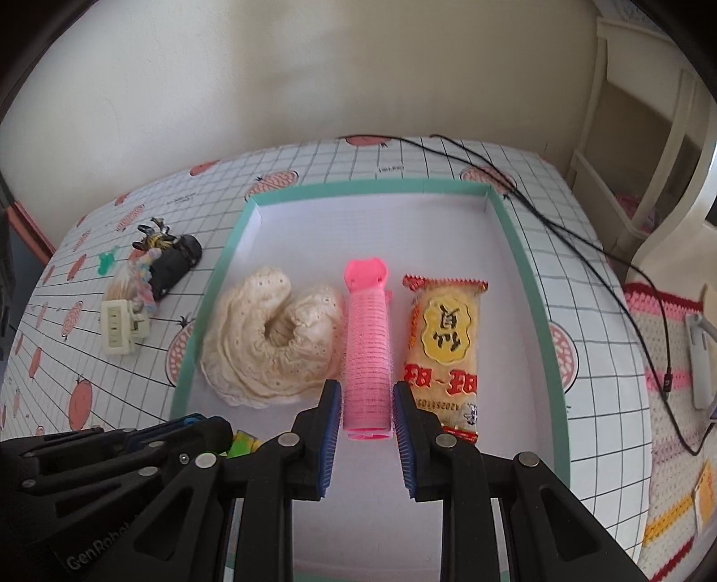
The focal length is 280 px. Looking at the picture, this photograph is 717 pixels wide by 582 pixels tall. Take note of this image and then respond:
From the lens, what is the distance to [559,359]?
0.513 feet

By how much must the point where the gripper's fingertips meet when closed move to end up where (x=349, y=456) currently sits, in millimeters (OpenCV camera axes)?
(-9, 45, 14)

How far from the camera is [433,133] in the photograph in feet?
1.237

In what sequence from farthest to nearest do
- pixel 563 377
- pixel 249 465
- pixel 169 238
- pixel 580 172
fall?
pixel 580 172 → pixel 169 238 → pixel 563 377 → pixel 249 465

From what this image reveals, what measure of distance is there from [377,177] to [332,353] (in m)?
0.223

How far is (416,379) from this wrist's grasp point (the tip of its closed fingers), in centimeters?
2.8

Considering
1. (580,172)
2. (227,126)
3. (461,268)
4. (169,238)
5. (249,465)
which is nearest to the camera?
(249,465)

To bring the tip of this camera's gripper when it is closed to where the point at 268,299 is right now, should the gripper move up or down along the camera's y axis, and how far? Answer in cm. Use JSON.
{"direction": "up", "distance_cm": 4.5}

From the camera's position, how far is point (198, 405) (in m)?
0.159

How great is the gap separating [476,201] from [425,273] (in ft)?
0.323

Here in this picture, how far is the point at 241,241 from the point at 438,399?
204mm

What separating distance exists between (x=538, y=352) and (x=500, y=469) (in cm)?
10.8

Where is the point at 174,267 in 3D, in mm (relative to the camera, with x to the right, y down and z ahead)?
(-186, -46, 225)

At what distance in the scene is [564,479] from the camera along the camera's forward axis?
0.323 ft

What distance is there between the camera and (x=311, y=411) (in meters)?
0.097

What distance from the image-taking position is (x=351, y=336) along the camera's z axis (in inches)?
5.61

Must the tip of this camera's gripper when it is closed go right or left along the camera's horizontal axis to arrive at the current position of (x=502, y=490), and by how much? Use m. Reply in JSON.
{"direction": "right", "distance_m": 0.040}

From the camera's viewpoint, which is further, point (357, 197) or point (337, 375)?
point (357, 197)

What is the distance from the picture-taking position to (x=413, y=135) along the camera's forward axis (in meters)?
0.386

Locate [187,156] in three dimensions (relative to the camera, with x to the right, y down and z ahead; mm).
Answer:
(-382, -343, 437)

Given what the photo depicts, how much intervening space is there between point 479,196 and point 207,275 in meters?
0.268

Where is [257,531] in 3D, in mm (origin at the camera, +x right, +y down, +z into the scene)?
(-24, 49, 44)

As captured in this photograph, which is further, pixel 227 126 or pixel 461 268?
pixel 227 126

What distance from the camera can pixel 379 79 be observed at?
30.9 cm

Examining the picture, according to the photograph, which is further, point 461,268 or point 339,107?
point 339,107

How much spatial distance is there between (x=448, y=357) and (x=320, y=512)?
0.378 feet

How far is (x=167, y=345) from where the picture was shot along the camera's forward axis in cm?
19.9
